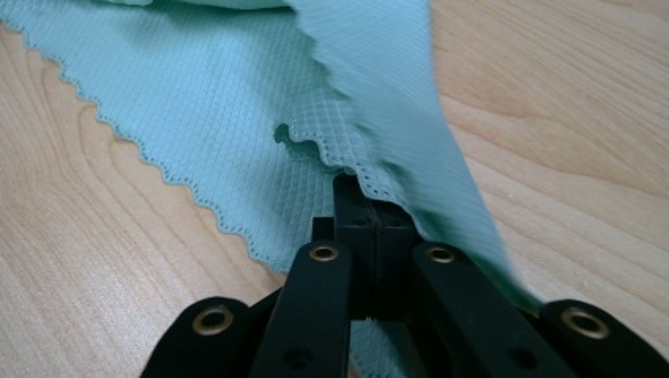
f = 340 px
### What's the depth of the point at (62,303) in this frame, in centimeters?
Roughly 10.2 cm.

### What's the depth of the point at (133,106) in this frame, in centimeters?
Roughly 13.4 cm.

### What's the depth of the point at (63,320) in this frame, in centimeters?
Roughly 10.0 cm.

